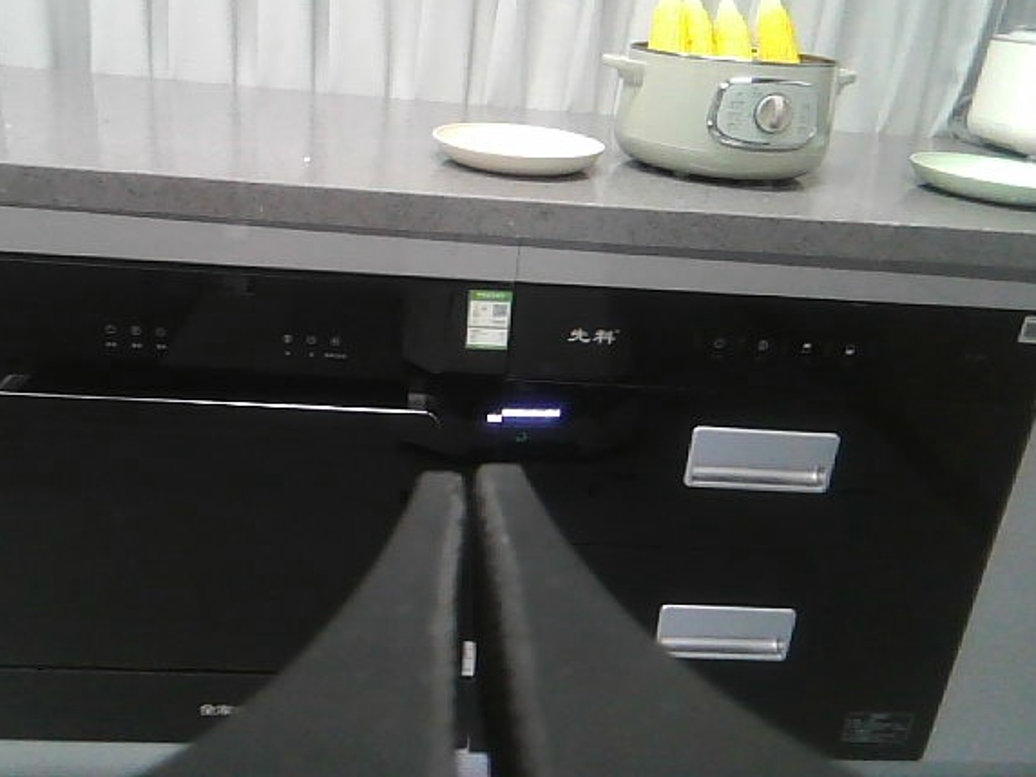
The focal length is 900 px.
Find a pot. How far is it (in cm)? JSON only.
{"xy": [694, 115], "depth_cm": 97.3}
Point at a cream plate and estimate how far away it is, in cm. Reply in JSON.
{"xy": [984, 178], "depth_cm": 100.2}
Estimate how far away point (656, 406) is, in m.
0.97
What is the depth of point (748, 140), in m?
0.96
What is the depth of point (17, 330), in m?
0.90
